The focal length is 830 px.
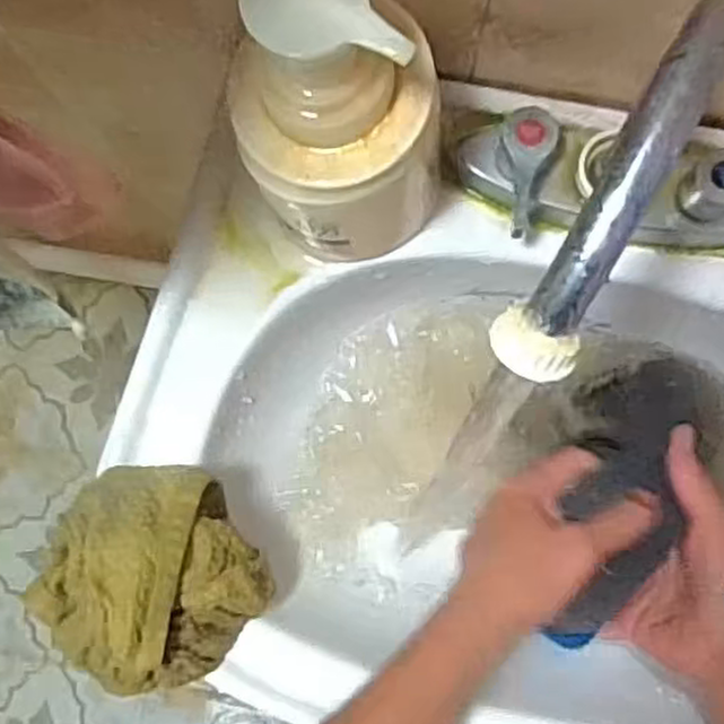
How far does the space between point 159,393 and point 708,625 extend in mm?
333

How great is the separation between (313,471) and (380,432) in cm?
5.3

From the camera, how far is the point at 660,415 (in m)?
0.542

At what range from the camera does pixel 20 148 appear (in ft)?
1.095

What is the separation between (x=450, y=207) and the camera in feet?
1.616

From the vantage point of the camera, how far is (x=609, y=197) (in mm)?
263

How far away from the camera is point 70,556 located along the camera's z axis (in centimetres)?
43.2

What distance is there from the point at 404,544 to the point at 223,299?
0.202 meters

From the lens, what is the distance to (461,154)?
48.3 centimetres

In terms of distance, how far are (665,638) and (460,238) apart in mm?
259

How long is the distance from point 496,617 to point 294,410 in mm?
208

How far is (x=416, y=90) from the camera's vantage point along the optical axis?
376 millimetres

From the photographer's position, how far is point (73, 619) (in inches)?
16.62

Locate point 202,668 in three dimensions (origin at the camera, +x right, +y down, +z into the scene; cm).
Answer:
(-8.8, 17.1, 44.3)

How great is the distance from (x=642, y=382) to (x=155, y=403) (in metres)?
0.311

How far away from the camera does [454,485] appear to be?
0.559m

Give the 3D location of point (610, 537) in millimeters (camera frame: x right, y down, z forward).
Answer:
(130, 93, 431)

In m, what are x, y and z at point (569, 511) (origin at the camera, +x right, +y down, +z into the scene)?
(0.111, 0.081, 0.438)
